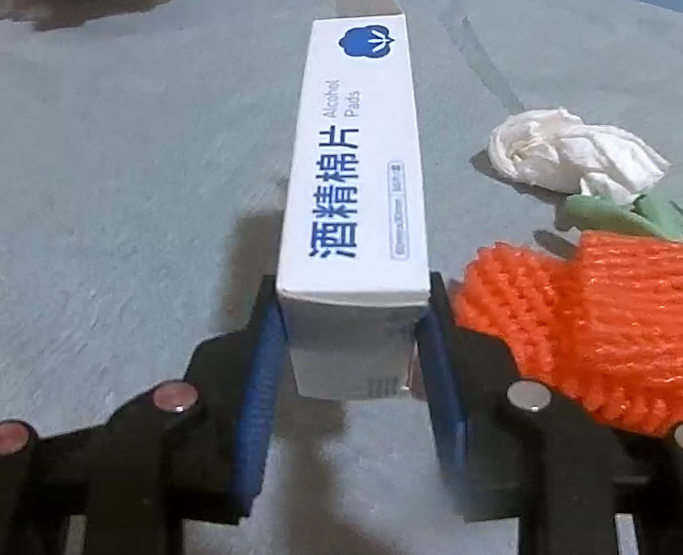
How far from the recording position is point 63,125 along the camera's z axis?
31.2 cm

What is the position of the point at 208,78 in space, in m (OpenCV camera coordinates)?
(-0.091, -0.131, 0.354)

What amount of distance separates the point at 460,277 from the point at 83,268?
0.17 m

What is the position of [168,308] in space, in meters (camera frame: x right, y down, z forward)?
(-0.072, 0.015, 0.228)

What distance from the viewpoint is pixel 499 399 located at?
0.274ft

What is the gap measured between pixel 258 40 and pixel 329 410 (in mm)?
302

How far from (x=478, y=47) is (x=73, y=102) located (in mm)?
300

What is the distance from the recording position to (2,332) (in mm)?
212

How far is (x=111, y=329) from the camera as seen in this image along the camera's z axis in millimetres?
219

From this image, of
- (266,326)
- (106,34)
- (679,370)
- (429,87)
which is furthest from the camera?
(106,34)

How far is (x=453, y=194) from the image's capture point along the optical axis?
0.28 m

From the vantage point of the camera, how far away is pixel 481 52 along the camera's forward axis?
0.39m

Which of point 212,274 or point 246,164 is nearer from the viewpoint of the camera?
point 212,274

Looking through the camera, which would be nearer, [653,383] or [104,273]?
[653,383]

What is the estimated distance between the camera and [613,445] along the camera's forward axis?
0.233 ft

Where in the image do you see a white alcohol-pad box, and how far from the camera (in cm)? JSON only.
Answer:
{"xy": [356, 179], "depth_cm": 12.4}

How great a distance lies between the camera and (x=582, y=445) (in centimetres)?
7.1

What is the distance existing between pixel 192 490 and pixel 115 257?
196 mm
